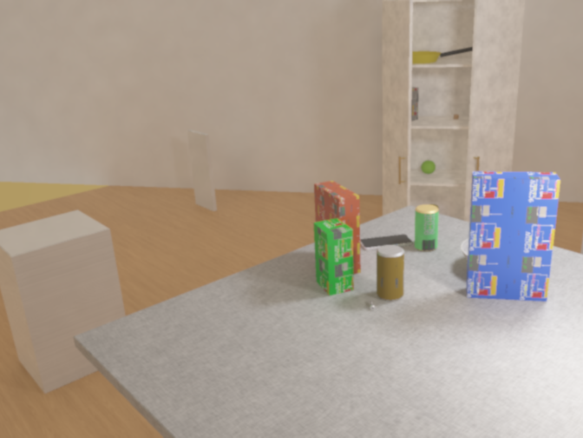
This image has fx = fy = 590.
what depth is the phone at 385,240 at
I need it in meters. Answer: 1.73 metres
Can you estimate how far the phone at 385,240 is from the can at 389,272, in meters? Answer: 0.37 metres
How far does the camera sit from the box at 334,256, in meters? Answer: 1.41 metres
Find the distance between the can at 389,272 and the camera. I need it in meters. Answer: 1.37 metres
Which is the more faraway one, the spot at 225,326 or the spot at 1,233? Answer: The spot at 1,233
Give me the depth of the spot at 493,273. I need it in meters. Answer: 1.35 metres
